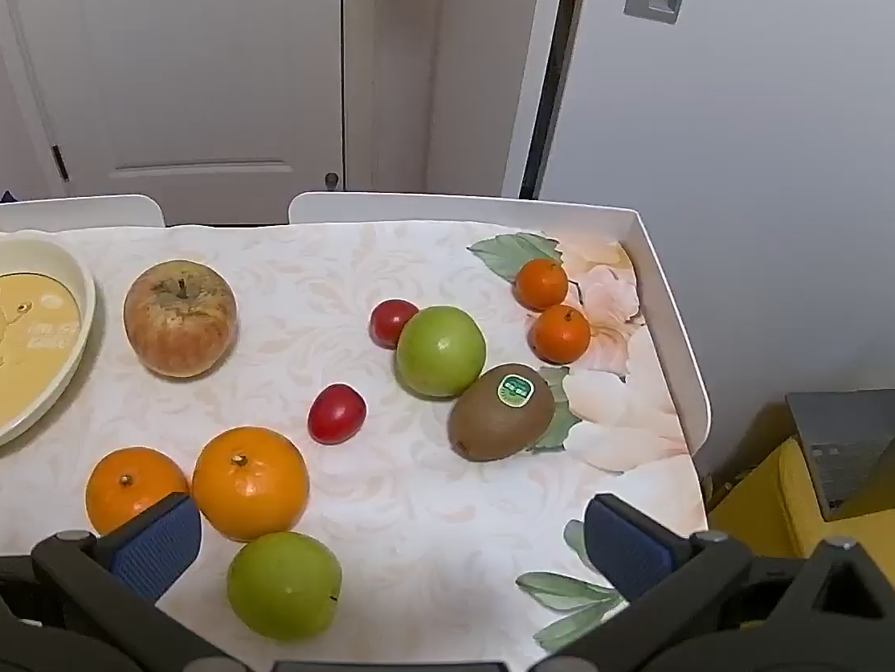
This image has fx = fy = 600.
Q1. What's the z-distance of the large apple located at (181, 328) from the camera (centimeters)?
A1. ~33 cm

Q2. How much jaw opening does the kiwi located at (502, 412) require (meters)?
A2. ~0.07 m

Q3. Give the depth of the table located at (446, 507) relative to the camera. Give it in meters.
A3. ~0.33 m

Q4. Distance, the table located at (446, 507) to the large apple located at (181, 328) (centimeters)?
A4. ~18 cm

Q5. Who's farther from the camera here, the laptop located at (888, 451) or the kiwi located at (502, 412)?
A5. the laptop

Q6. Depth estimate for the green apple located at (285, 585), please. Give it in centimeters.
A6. ~25 cm

